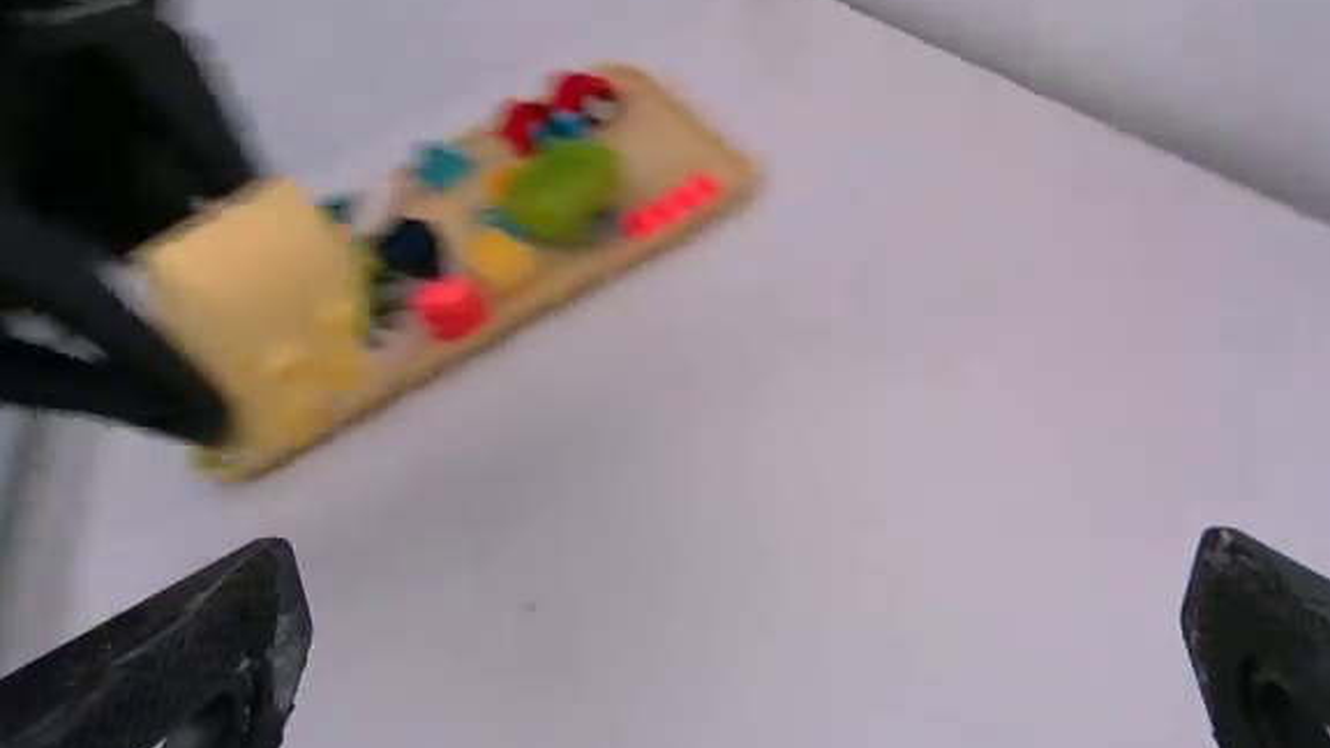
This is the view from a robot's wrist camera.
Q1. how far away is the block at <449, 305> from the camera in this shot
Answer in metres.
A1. 0.532 metres or so.

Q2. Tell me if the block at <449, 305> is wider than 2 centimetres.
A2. yes

